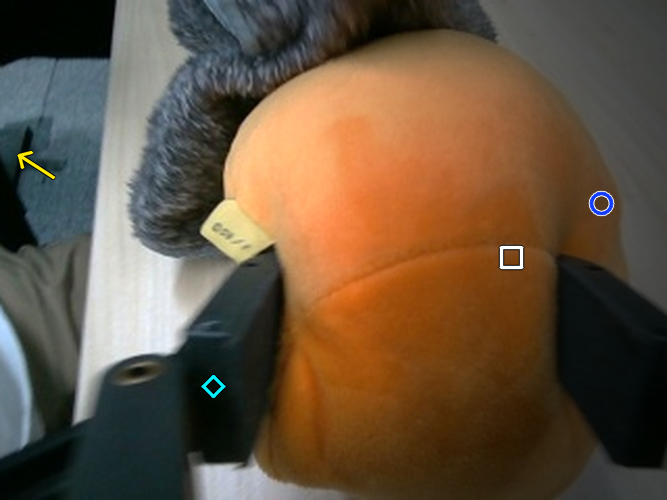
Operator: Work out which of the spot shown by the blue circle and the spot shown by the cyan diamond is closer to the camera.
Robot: spot shown by the cyan diamond
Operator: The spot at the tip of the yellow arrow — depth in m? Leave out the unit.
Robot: 1.234
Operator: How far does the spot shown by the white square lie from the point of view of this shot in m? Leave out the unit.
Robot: 0.077
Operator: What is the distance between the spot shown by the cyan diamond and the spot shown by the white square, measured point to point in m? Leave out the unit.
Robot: 0.053
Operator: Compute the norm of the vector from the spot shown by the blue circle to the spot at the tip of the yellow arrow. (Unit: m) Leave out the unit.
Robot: 1.449
